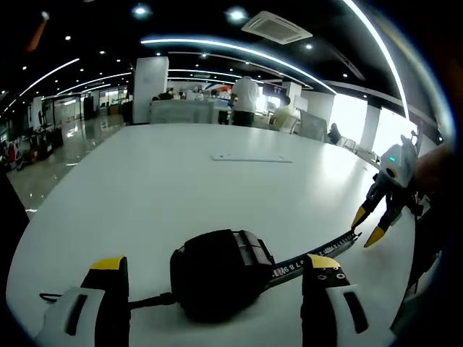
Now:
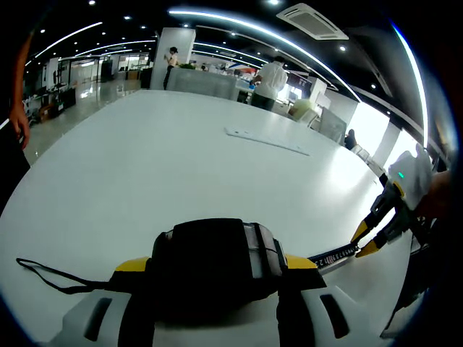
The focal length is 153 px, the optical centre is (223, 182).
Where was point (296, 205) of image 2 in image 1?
[290, 210]
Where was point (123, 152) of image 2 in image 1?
[121, 191]
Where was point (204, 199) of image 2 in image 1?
[204, 223]
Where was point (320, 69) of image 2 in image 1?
[292, 72]
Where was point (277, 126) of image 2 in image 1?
[260, 140]
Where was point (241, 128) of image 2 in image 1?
[226, 150]
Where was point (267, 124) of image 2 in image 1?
[250, 140]
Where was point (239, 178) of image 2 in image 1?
[232, 198]
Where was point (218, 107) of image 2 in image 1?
[201, 133]
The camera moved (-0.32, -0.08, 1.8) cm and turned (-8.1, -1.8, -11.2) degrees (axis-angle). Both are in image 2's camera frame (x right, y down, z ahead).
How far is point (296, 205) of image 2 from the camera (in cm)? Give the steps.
In image 1: (290, 210)
Lens distortion: too large to triangulate
Depth by eye ≈ 22.4 cm
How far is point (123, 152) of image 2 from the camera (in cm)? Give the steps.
In image 1: (121, 191)
Lens distortion: too large to triangulate
Depth by eye ≈ 22.5 cm
